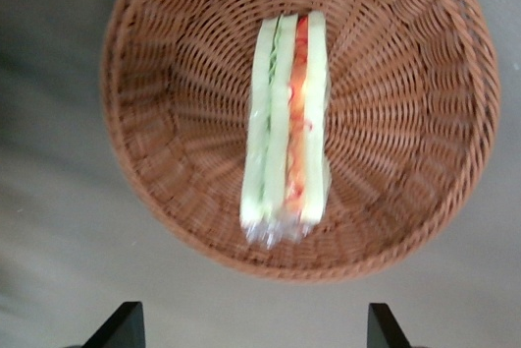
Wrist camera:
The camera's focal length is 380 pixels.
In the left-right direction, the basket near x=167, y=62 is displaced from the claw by 8 cm left.
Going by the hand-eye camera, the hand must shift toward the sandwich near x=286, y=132 up.
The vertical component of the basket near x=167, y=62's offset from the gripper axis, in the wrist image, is 13 cm up.
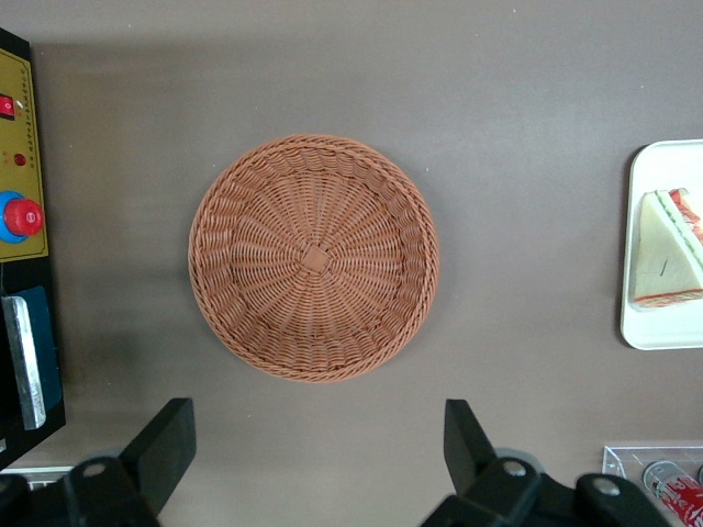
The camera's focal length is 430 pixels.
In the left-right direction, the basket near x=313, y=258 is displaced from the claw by 4 cm left.
